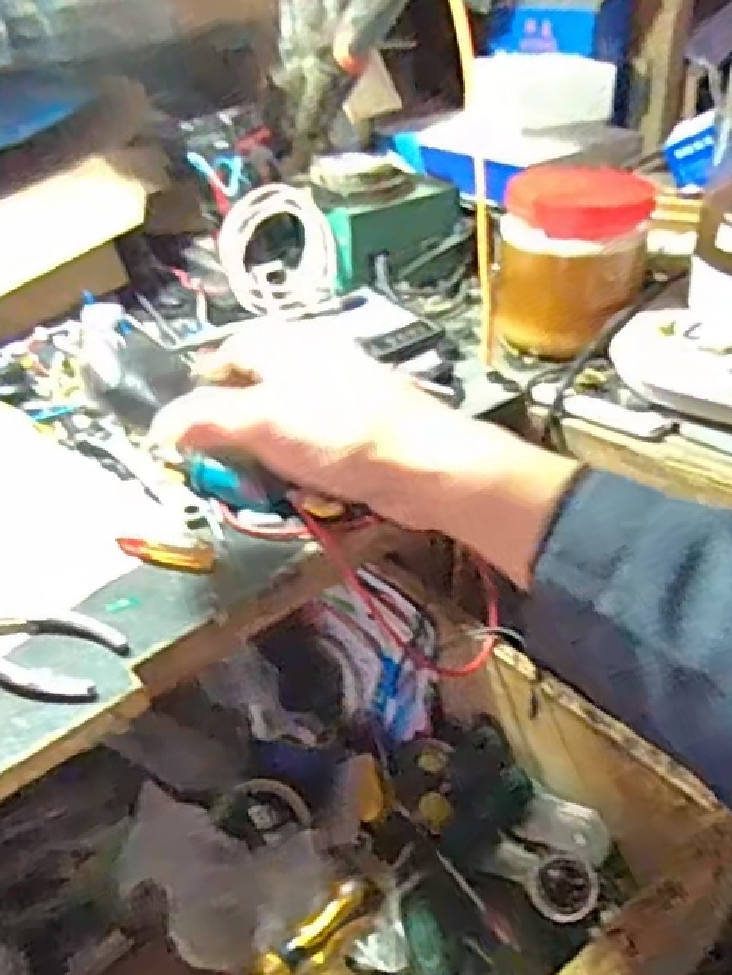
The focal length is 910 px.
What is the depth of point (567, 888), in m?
0.483
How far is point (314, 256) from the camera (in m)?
0.699
